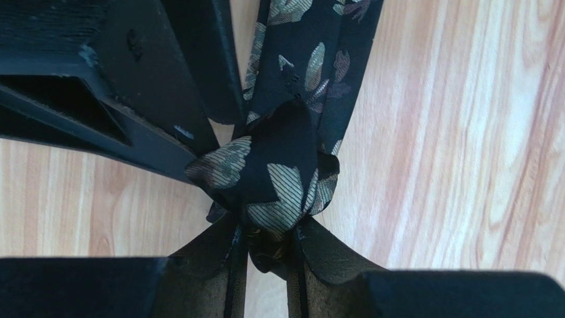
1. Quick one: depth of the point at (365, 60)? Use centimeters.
About 15.1 cm
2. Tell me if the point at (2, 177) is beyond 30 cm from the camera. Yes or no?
No
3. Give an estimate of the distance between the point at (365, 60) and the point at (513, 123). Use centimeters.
About 7.4 cm
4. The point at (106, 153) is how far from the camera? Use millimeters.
About 96 mm
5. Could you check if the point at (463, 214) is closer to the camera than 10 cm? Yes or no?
No
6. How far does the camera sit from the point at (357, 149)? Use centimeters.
About 15.8 cm
